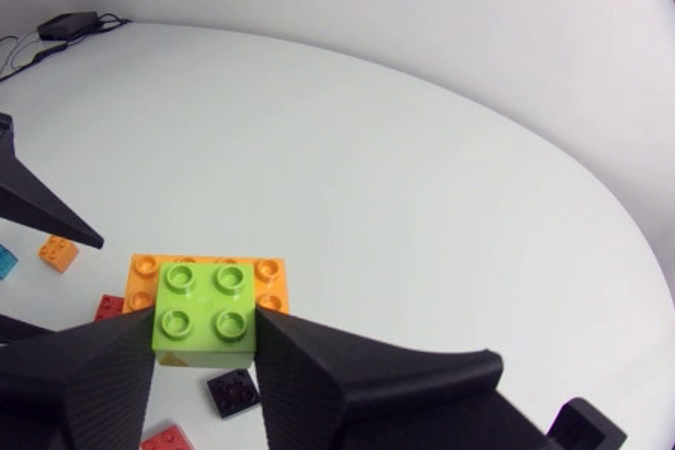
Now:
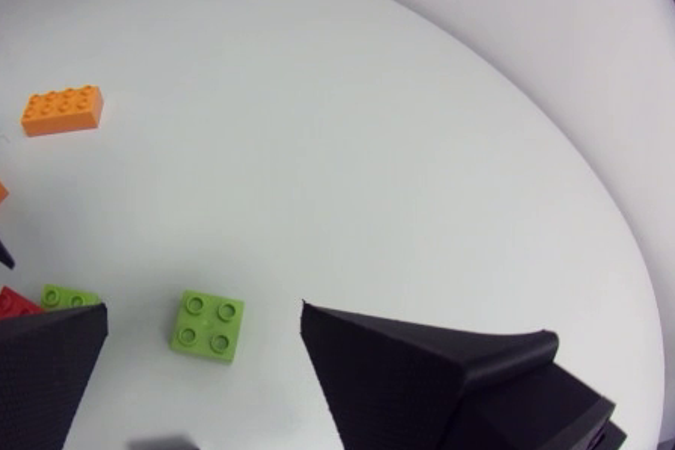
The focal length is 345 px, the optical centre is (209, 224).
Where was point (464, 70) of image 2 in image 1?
[384, 88]
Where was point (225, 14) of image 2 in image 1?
[196, 99]
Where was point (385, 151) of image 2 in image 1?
[325, 169]
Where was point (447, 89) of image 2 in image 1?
[369, 109]
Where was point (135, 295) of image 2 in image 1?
hidden
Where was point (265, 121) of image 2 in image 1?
[240, 171]
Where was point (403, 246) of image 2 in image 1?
[347, 224]
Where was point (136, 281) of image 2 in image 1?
hidden
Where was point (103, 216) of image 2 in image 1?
[151, 250]
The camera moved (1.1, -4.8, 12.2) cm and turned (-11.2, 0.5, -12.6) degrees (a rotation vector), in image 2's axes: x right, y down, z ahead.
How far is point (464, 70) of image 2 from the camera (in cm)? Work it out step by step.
Same point in image 1: (384, 88)
Lens distortion: too large to triangulate
Depth by eye ≈ 31.1 cm
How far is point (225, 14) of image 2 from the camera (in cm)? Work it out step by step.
Same point in image 1: (196, 99)
Lens distortion: too large to triangulate
Depth by eye ≈ 34.1 cm
